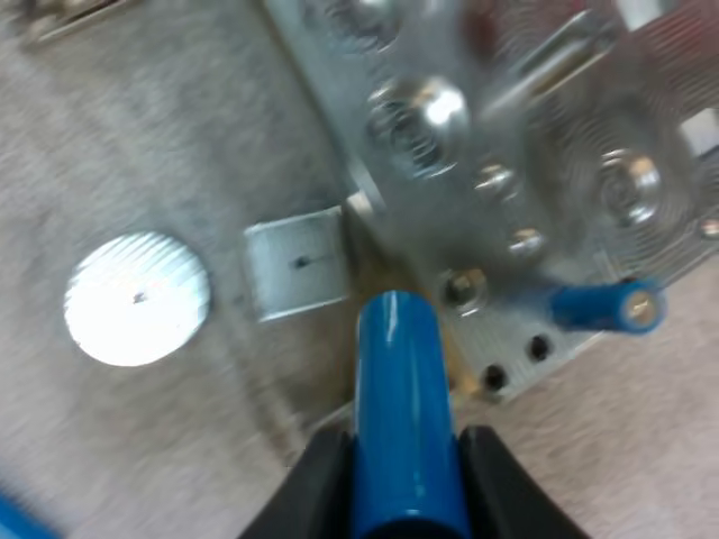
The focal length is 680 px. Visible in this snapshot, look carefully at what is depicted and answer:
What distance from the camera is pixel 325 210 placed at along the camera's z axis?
285mm

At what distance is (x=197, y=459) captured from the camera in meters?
0.298

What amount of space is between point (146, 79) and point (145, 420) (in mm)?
148

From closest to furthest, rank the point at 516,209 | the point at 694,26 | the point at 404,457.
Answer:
1. the point at 404,457
2. the point at 516,209
3. the point at 694,26

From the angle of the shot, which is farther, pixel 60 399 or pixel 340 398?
pixel 340 398

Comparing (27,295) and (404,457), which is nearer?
(404,457)

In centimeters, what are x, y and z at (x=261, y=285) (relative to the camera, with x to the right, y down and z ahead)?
(-4.4, 0.2, 27.9)

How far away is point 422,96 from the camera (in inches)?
10.60

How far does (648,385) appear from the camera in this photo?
35.0 cm

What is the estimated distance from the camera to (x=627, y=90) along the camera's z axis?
28.8 cm

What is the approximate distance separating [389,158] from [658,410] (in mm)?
200

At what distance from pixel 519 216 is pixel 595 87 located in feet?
0.212

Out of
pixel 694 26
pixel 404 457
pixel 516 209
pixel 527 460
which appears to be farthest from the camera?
pixel 527 460

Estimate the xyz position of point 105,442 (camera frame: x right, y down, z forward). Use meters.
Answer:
(-0.111, 0.068, 0.290)

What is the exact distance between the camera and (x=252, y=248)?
0.914ft

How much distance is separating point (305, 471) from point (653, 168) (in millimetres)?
246

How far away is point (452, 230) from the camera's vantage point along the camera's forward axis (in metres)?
0.268

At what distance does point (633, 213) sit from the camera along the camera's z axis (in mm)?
287

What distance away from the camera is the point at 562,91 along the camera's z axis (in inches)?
11.08

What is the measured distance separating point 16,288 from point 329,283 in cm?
12.9

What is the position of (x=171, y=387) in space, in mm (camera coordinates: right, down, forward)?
(-85, 46, 297)

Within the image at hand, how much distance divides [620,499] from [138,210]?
0.269 metres
